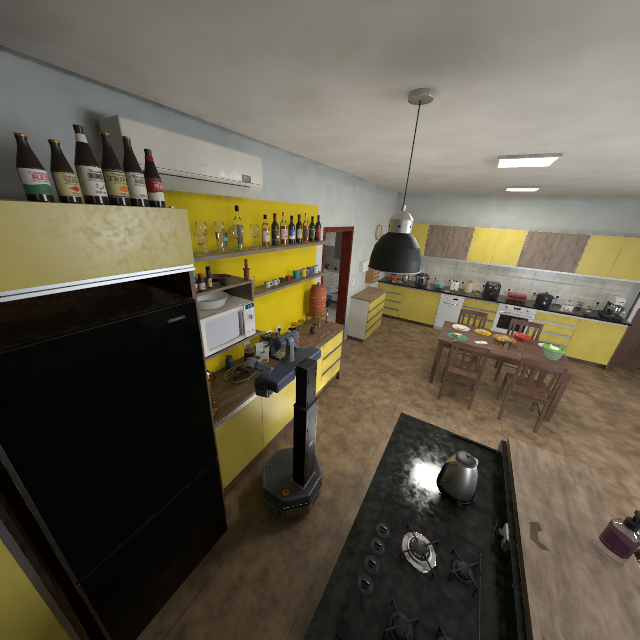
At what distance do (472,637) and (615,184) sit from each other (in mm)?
4718

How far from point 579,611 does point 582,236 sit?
546.3cm

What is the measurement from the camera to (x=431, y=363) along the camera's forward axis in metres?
4.465

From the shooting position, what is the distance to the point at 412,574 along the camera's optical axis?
113.6 cm

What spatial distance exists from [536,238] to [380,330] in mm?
3249

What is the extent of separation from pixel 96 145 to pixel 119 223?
2.421 ft

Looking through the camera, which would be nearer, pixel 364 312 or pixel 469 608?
pixel 469 608

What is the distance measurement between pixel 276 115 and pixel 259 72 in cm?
49.6

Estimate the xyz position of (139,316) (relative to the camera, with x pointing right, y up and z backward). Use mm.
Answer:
(-733, 14, -1048)

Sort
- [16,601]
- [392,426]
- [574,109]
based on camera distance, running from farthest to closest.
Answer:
[392,426]
[574,109]
[16,601]

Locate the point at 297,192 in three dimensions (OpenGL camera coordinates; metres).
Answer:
(-0.246, 1.392, -2.819)

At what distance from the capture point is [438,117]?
1.398m

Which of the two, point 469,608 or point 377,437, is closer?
point 469,608

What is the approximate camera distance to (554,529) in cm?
120.1

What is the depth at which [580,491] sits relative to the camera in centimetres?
138.1

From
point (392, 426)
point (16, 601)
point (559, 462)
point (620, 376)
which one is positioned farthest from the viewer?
point (620, 376)

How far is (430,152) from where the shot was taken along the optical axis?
2.137 metres

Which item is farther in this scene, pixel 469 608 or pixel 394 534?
pixel 394 534

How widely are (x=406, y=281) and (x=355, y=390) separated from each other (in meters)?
3.410

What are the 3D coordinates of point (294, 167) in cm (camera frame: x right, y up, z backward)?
(-26.5, 158.5, -268.3)

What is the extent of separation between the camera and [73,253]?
906 millimetres

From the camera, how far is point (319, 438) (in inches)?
112.39

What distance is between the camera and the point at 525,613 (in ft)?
3.169
